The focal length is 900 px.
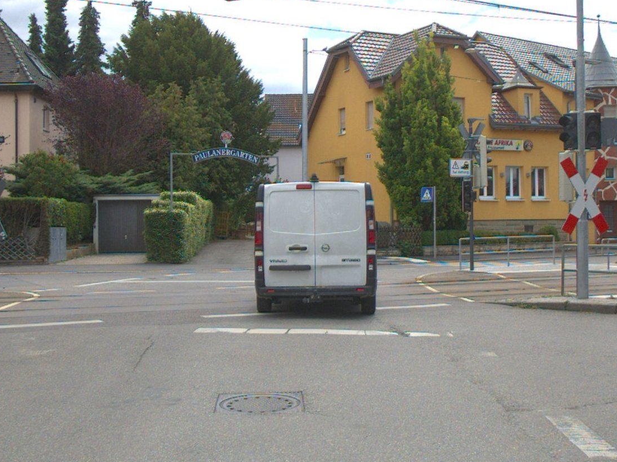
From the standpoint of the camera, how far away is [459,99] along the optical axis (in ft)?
143

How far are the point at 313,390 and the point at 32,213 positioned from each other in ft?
87.1

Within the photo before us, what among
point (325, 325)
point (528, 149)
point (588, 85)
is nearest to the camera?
point (325, 325)

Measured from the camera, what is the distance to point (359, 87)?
45.0 meters

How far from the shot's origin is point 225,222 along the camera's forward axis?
53.2 m

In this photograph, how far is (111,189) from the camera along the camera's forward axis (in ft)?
127

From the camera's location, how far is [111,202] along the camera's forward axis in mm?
38993

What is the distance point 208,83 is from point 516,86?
17.5 meters

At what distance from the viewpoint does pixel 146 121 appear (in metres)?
43.6

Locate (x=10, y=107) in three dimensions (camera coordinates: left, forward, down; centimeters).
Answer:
(1421, 4271, -562)

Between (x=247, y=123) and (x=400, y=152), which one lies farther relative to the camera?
(x=247, y=123)

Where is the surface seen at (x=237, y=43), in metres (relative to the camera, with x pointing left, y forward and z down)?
(4.46, 56.39, -11.25)

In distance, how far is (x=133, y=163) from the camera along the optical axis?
42.5 metres

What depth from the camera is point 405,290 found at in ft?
62.9

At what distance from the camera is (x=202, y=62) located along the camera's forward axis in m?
52.5

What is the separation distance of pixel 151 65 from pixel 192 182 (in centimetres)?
878

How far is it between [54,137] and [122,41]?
440 inches

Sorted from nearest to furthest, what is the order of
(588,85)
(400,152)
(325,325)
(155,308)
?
1. (325,325)
2. (155,308)
3. (400,152)
4. (588,85)

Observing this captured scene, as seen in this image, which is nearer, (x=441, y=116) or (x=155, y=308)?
(x=155, y=308)

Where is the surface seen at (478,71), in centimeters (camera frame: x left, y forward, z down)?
(-826, 4376, -737)

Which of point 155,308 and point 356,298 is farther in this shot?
point 155,308

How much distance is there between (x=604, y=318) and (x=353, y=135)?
107ft

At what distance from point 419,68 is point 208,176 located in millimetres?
13868
